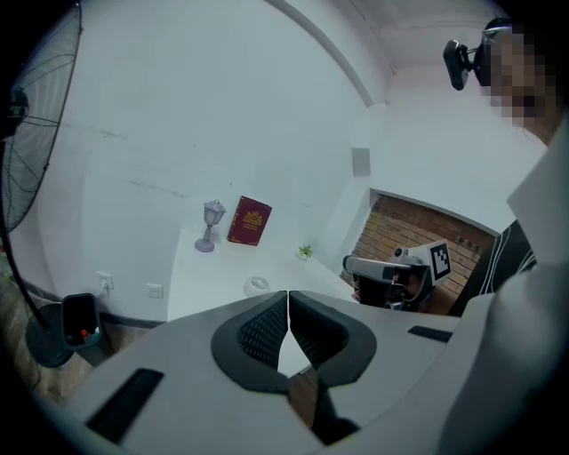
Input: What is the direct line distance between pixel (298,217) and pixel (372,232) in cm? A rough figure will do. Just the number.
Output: 68
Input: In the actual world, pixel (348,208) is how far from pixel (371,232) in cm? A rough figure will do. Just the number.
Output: 29
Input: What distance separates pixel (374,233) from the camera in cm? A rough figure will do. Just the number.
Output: 100
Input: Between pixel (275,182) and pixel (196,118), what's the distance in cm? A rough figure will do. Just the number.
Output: 45
